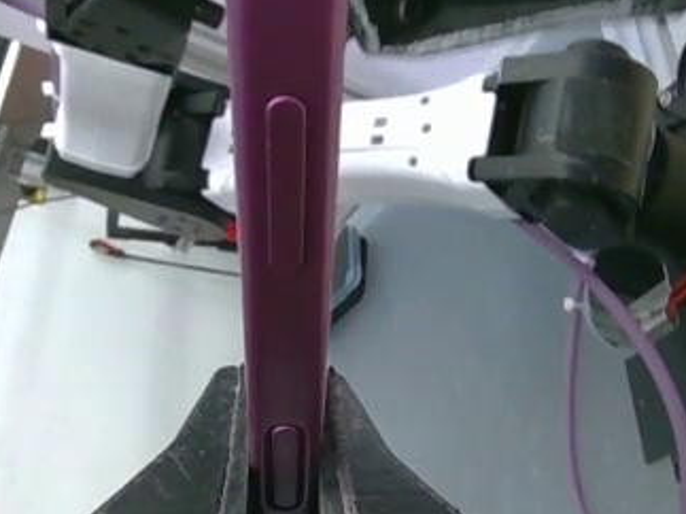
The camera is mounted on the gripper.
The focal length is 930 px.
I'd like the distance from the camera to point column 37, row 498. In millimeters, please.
2523 mm

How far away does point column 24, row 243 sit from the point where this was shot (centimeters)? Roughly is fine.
293 cm

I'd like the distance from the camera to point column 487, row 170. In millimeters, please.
449 mm

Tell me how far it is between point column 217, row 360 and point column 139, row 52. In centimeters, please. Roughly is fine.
279 cm

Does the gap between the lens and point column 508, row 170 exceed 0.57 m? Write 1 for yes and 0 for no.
0

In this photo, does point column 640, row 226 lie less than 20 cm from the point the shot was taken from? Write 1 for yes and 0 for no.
0

